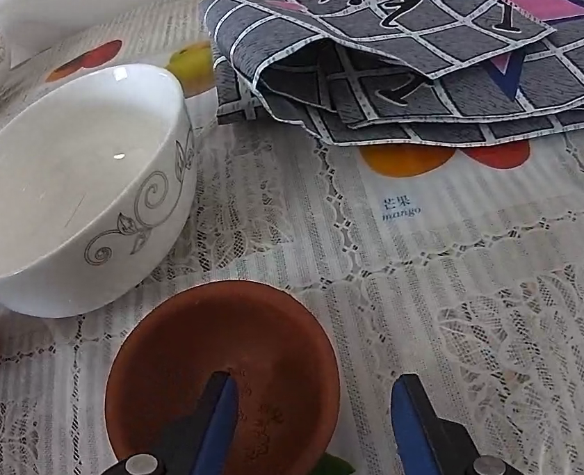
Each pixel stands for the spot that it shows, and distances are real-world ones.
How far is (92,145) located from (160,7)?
0.956 feet

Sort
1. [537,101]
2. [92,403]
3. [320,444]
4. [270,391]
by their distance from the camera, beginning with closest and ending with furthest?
1. [320,444]
2. [270,391]
3. [92,403]
4. [537,101]

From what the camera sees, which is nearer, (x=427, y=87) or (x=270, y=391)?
(x=270, y=391)

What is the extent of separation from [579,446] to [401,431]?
0.068 meters

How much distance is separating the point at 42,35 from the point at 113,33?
14.3 centimetres

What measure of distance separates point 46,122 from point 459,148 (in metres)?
0.204

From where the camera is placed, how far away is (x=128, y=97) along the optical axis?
185 millimetres

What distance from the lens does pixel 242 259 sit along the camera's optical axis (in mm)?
175

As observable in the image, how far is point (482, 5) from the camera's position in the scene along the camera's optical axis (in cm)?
21.3

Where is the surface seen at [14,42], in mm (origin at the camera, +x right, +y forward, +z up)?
(-358, 427, 260)

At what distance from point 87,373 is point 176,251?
66mm

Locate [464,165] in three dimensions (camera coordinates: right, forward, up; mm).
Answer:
(78, 182, 34)

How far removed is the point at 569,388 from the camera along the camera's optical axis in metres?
0.116

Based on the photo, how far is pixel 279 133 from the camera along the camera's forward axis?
0.702ft

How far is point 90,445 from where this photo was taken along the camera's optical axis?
0.450ft

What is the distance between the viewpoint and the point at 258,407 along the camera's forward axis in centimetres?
11.8

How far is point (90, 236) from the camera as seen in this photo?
0.119 m

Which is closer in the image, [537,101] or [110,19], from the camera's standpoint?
[537,101]

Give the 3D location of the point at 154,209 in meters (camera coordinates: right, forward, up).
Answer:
(-0.046, 0.137, 0.010)

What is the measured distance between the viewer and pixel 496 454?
0.109 metres

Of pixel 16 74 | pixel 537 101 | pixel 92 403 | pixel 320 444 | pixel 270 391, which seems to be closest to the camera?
pixel 320 444

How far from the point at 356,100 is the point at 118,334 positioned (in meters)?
0.144

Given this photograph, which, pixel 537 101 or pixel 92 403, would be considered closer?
pixel 92 403
